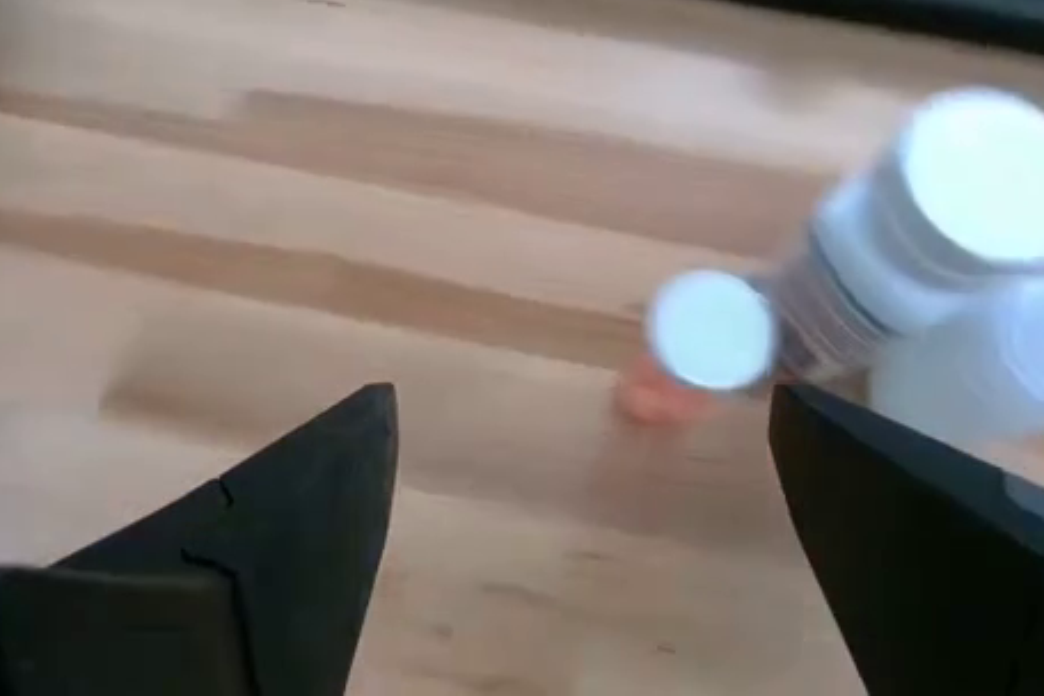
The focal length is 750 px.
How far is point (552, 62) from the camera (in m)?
0.253
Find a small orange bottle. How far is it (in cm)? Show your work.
Location: (694, 344)
Endpoints: (648, 333), (758, 378)
Size in the image = √((758 - 648)² + (378 - 333)²) = 119 px
Real size ≈ 2.4 cm
Distance from the camera = focal length × real size / size in the image = 750 × 2.4 / 119 = 15.1 cm
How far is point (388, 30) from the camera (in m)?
0.256
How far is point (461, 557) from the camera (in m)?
0.196
